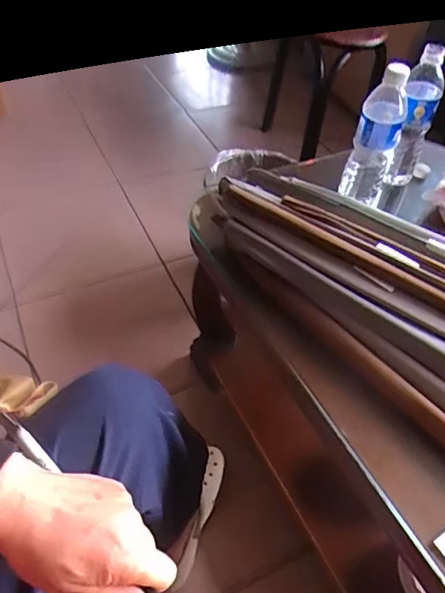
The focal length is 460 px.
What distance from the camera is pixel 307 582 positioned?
2.581 ft

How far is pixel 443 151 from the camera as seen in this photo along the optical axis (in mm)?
852

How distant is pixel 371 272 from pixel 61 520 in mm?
453

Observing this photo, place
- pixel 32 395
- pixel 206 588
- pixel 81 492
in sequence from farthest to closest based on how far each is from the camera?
pixel 206 588 > pixel 32 395 > pixel 81 492

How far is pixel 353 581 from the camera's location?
0.77 metres

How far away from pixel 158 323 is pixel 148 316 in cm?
3.9

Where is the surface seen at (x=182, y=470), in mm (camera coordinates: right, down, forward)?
(-62, 268, 714)

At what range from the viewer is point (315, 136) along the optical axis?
1526 millimetres

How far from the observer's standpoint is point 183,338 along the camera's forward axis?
143.0 centimetres

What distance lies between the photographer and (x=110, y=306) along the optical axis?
1351mm

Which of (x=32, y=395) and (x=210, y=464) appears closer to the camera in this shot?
(x=32, y=395)

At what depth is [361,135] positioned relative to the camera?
27.96 inches

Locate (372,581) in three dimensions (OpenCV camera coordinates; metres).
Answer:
(0.246, 0.466, 0.758)

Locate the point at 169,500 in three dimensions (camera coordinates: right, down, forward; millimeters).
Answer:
(-83, 320, 728)

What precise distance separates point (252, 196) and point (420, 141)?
323 mm

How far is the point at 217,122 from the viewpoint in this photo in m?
2.72

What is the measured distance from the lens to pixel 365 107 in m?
0.70

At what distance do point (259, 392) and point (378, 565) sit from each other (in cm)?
36.5

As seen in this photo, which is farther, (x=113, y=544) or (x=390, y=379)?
(x=390, y=379)

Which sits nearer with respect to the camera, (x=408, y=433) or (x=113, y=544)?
(x=113, y=544)

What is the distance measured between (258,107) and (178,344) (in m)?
1.55

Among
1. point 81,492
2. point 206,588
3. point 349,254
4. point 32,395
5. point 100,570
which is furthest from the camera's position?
point 206,588

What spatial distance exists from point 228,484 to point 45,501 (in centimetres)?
63.4
